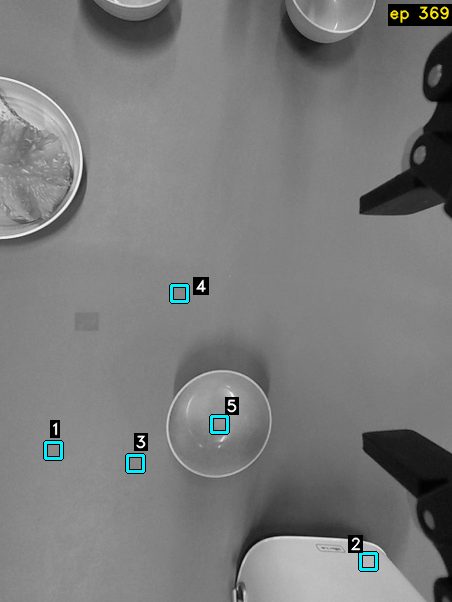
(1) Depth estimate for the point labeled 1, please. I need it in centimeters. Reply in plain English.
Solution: I'd say 46.3 centimeters.
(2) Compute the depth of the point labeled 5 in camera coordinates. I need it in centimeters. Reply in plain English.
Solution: The camera is 50.3 centimeters from the point labeled 5.
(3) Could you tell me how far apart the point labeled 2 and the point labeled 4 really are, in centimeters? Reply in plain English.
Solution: That's roughly 44.1 centimeters.
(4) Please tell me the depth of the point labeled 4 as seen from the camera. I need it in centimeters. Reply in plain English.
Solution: It's about 50.0 centimeters away.
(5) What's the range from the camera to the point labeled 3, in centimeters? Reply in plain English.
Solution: It's roughly 48.5 centimeters from the lens.
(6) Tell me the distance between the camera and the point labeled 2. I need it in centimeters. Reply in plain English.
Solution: The depth is 48.6 centimeters.
